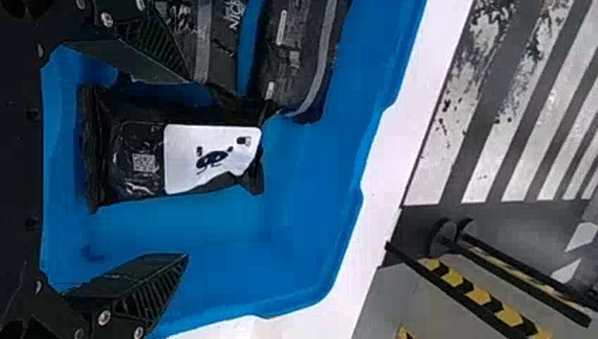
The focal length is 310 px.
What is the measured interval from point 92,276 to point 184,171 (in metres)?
0.111

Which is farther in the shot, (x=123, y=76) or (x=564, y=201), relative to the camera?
(x=564, y=201)

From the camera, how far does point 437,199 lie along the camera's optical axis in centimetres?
210.4

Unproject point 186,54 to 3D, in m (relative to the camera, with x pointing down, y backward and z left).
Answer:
(-0.070, -0.187, 0.069)

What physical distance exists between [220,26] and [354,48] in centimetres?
13.0

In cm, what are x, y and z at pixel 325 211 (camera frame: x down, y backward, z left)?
(4.2, -29.8, -2.5)

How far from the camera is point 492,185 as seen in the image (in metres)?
2.538

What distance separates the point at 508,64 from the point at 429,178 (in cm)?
91.6

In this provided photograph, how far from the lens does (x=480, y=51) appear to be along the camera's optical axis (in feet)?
5.726

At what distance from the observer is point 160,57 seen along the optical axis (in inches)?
5.78

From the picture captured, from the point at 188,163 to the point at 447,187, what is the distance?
2207mm

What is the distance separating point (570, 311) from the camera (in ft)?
5.443

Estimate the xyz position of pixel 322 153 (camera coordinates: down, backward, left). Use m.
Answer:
(-0.015, -0.299, -0.022)

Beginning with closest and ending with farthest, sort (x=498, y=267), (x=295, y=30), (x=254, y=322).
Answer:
1. (x=295, y=30)
2. (x=254, y=322)
3. (x=498, y=267)

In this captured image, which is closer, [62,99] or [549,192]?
[62,99]

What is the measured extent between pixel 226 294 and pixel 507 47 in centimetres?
229.3

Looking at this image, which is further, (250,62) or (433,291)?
(433,291)

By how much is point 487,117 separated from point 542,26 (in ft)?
2.313

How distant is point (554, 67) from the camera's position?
7.776 feet

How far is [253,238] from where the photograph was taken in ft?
1.080

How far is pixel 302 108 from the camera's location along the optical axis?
0.261 m

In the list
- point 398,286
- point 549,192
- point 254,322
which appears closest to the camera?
point 254,322

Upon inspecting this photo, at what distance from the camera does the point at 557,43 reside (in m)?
2.244
